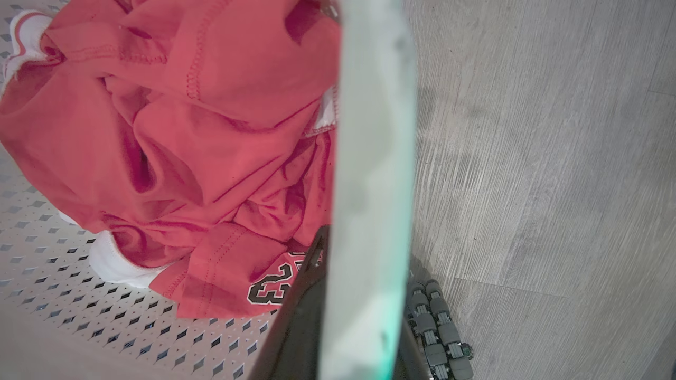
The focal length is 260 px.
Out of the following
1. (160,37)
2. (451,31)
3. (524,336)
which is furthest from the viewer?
(524,336)

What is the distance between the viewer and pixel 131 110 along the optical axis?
14.3cm

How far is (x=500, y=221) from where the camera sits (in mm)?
394

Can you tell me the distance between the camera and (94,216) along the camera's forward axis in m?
0.18

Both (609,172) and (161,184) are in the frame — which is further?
(609,172)

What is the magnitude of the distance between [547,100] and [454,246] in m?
0.24

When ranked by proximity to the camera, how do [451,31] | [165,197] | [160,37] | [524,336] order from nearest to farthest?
1. [160,37]
2. [165,197]
3. [451,31]
4. [524,336]

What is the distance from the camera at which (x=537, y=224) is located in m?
0.39

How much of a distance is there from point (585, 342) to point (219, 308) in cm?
56.3

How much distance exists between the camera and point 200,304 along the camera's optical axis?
0.16 meters

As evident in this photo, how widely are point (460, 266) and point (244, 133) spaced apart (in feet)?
1.29

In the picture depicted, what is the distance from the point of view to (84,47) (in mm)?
126

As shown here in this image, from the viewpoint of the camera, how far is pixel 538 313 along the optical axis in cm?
40.2

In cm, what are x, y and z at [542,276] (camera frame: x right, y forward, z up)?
(32.1, 39.6, -13.8)

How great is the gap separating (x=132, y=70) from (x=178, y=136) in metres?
0.04

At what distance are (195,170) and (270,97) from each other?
6.2cm

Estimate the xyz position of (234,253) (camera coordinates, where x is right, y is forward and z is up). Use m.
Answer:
(-0.063, 0.161, -0.041)

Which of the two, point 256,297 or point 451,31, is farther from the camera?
point 451,31

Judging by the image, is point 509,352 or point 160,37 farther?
point 509,352

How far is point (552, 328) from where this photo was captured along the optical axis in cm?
40.2

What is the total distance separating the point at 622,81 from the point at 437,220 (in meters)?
0.32

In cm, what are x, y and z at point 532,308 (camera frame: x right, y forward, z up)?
(31.2, 40.2, -19.2)

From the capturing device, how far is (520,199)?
1.285 ft
